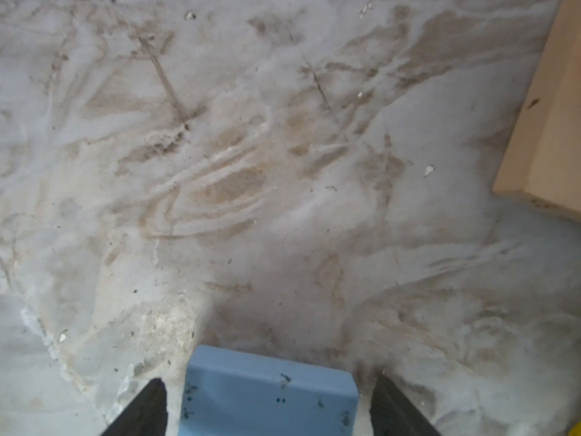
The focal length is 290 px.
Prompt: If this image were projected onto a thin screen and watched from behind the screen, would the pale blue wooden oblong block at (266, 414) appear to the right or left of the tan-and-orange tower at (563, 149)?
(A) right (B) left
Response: (A)

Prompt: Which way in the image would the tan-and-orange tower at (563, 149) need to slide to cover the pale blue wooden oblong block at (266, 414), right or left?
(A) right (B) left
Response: (B)

